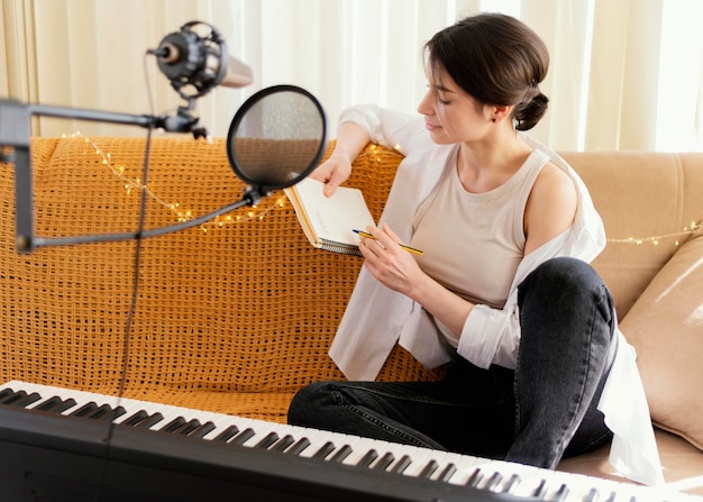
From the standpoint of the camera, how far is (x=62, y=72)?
8.88 ft

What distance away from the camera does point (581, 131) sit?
2252 mm

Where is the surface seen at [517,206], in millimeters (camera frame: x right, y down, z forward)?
(316, -86, 1588)

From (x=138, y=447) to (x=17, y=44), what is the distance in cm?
209

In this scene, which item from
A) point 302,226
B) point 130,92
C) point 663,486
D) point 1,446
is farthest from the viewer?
point 130,92

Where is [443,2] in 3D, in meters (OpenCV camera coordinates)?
(0.25, -0.68, 2.28)

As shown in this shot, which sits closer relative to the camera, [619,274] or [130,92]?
[619,274]

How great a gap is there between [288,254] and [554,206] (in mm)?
571

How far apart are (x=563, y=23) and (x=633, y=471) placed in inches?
50.5

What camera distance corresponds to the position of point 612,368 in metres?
1.40

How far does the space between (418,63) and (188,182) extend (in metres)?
0.87

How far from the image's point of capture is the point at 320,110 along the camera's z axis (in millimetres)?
957

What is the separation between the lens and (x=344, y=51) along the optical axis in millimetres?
2416

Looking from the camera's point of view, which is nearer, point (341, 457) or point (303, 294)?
point (341, 457)

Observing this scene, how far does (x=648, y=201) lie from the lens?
1.70 m

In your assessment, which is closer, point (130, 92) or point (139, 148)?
point (139, 148)

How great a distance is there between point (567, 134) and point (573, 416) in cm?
111

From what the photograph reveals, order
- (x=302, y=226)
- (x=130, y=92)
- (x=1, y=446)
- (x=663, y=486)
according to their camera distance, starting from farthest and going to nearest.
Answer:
(x=130, y=92), (x=302, y=226), (x=663, y=486), (x=1, y=446)

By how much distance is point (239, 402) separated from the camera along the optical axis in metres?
1.69

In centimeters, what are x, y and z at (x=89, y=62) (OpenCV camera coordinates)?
(-84, -60, 267)

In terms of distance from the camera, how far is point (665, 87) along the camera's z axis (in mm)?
2154

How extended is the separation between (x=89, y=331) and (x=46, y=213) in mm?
271

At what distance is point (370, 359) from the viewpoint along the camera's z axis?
5.65 feet
